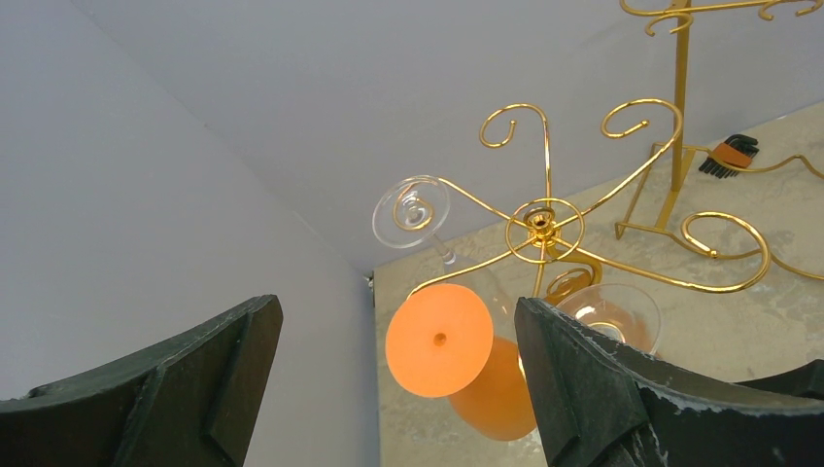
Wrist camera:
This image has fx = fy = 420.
The horizontal offset in the image from the tool tip to the gold curled rack at (533,216) is 0.09 m to the right.
The forward distance from the fingertips along the gripper's pointing direction to the gold curled rack at (533,216) is 0.13 m.
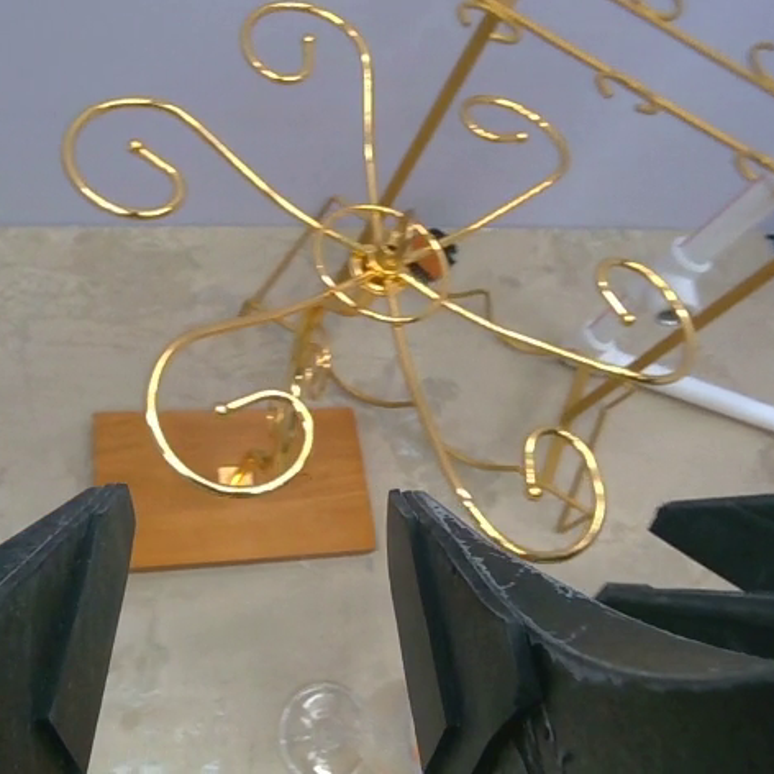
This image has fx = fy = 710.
The horizontal offset in the image from the tool tip to the gold curled rack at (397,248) is 0.05 m to the right.
The forward distance from the fingertips along the gripper's pointing direction to the gold curled rack is 0.14 m.
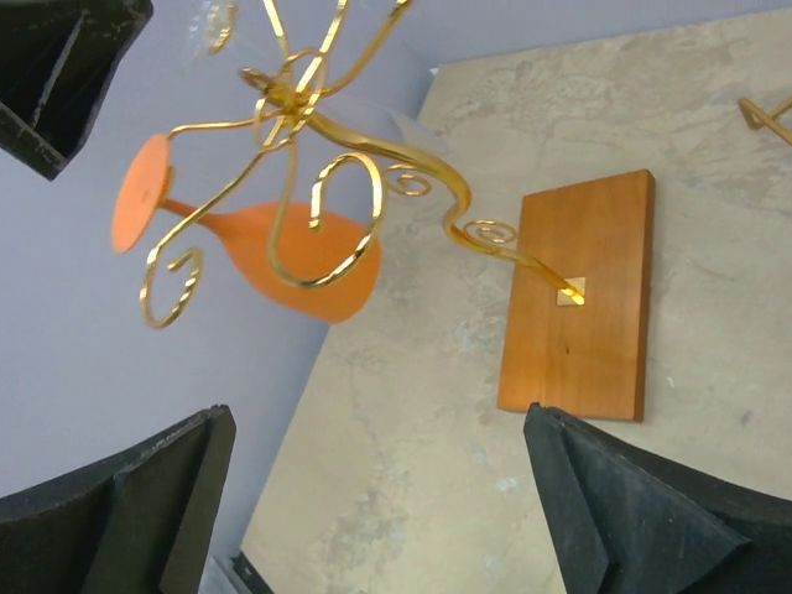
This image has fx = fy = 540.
The horizontal offset in the image from the tool tip to the gold curled rack at (287,102) is 0.04 m to the left.
The forward distance from the fingertips along the gripper's pointing direction to the gold curled rack at (287,102) is 0.18 m.
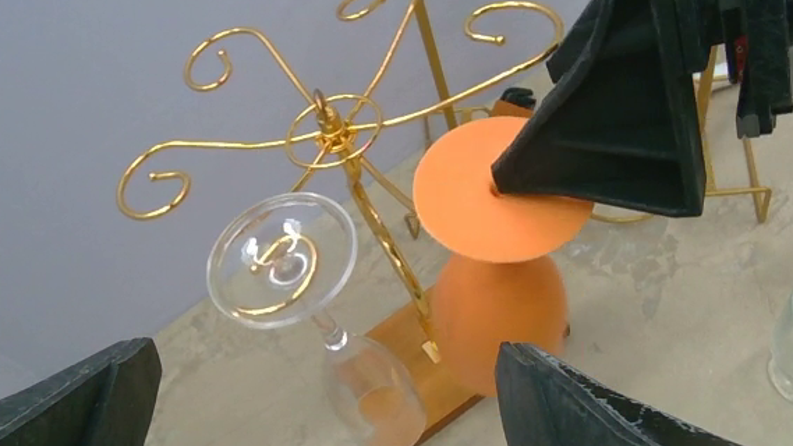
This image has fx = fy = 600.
The forward distance from the fingertips along the gripper's pointing direction to the gold curled rack at (344,137) is 0.19 m.
